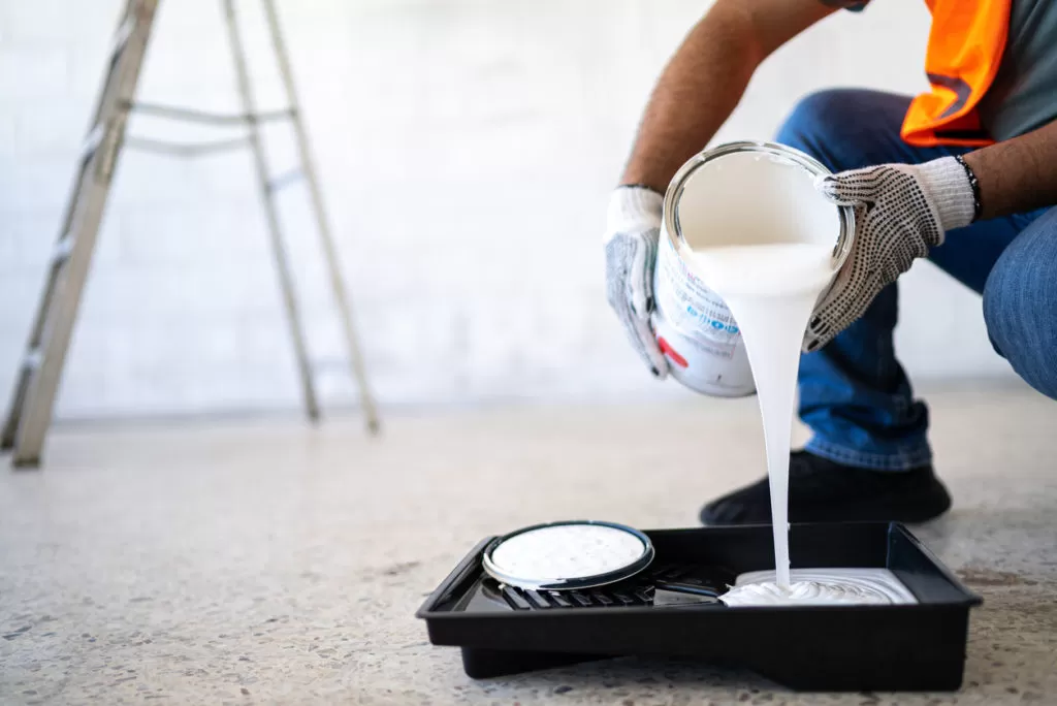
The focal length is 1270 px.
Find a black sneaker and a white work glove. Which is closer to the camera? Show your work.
Black sneaker: at (836, 495), depth ≈ 141.2 cm
White work glove: at (888, 232), depth ≈ 113.7 cm
Depths: 113.7 < 141.2
Closer to the camera: white work glove
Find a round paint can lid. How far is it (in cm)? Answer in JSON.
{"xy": [568, 556], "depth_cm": 108.3}
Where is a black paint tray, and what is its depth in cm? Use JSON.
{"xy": [721, 628], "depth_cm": 93.0}
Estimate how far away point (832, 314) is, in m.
1.16
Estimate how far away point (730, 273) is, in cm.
108.7
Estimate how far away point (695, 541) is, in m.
1.13
